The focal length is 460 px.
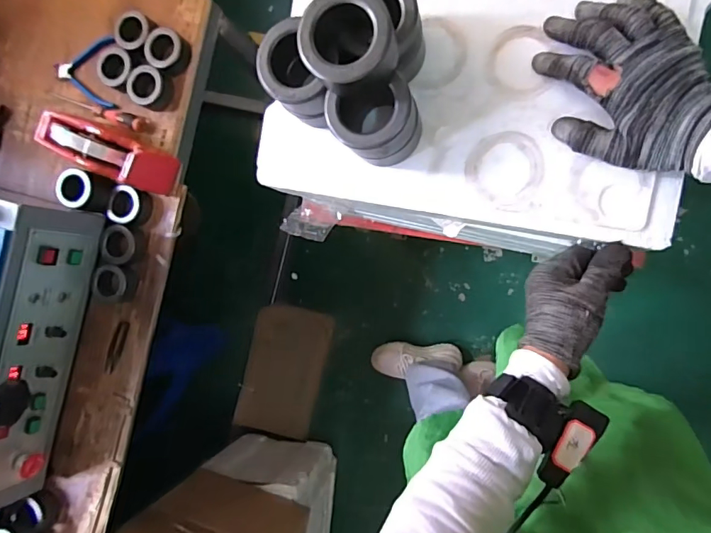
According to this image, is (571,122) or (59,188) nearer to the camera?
(571,122)

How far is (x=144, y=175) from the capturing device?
2.590 feet

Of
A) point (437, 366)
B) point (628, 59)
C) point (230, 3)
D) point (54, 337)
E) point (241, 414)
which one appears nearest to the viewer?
point (628, 59)

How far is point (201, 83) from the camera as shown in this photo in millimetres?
873

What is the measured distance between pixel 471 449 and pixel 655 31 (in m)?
0.343

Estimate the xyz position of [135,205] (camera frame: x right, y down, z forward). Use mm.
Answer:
(-380, -105, 841)

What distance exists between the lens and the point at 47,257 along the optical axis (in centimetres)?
75.2

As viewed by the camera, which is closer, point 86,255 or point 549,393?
point 549,393

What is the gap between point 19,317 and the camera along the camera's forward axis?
736mm

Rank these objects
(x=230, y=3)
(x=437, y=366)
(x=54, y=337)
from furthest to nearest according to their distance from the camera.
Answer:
(x=230, y=3) → (x=437, y=366) → (x=54, y=337)

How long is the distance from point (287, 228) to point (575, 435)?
0.319 metres

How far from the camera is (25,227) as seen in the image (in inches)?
28.09

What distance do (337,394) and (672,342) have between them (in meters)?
0.977

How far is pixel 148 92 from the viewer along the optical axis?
831mm

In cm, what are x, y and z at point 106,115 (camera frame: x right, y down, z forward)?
(-43.7, -26.8, 86.0)

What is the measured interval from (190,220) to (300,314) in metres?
0.418

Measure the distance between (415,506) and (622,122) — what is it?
0.323 m

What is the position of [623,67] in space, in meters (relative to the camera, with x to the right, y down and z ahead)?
(0.204, -0.151, 0.339)

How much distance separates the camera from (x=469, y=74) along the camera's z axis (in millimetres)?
409

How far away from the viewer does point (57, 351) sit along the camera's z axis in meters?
0.806

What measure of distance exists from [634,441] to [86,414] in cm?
86.9

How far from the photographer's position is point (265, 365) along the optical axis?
4.530 ft

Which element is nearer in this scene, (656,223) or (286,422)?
(656,223)
